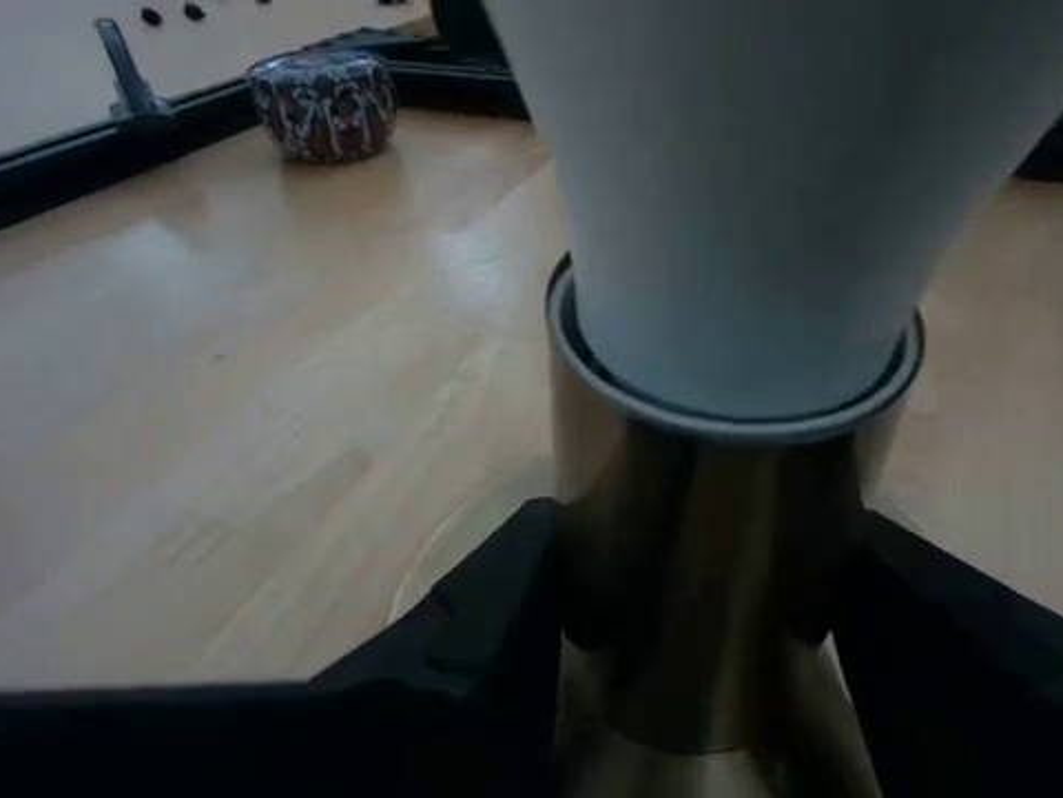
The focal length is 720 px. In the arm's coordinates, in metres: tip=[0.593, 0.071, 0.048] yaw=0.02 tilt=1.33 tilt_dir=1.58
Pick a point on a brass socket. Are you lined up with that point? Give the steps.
Brass socket: pixel (707, 579)
Spot straight below the gripper: (688, 620)
Gap right in the picture ~ -0.003 m
Gap up in the picture ~ -0.029 m (measured in the arm's xy plane; from this camera angle, the point appears above the landing spot)
Picture right, in the arm's axes = (cos(yaw), sin(yaw)) = (cos(0.02), sin(0.02)) = (1.000, 0.020)
Picture up, in the arm's axes = (-sin(yaw), cos(yaw)) = (-0.020, 1.000)
Move = gap right * picture right + gap up * picture up = -0.003 * (1.000, 0.020) + (-0.029) * (-0.020, 1.000) = (-0.002, -0.029) m
Target = tip + move = (0.593, 0.071) + (-0.002, -0.029) = (0.591, 0.042) m
Length of the move = sqrt((-0.002)**2 + (-0.029)**2) = 0.029 m
Lined up (within 0.02 m)? 0.029 >= 0.02, so no
